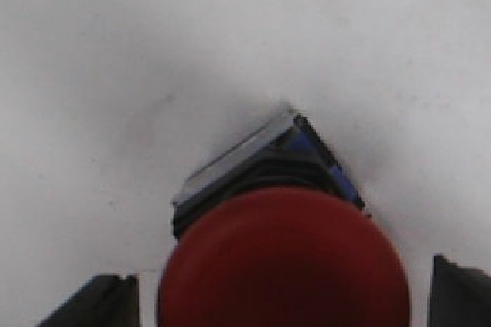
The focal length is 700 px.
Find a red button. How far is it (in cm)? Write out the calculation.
Location: (283, 322)
Opposite edges: (158, 300), (408, 321)
Size in pixels = sqrt((408 - 158)^2 + (321 - 300)^2) = 251 px
Actual size: about 3.7 cm
Distance from the camera = focal length * actual size / size in pixels = 700 * 3.7 / 251 = 10.3 cm
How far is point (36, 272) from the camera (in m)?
0.18
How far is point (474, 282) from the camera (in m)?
0.11
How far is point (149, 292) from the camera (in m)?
0.18
